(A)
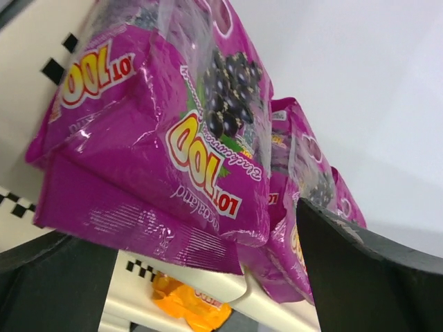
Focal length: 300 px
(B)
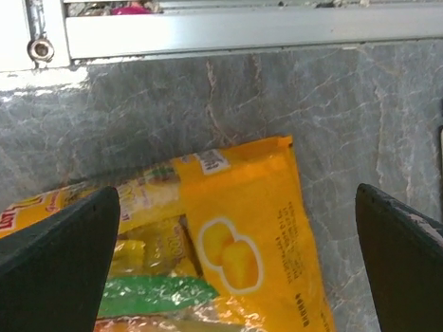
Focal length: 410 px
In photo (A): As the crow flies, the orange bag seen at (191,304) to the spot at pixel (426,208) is 632 millimetres.
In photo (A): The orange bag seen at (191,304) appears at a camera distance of 419 millimetres.
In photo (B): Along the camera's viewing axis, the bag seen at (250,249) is 174 millimetres out.
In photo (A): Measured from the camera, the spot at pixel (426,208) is 736 millimetres away.
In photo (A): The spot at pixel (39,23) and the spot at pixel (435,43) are 541 millimetres apart.
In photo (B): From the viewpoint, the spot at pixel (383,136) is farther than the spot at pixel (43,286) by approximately 160 millimetres.
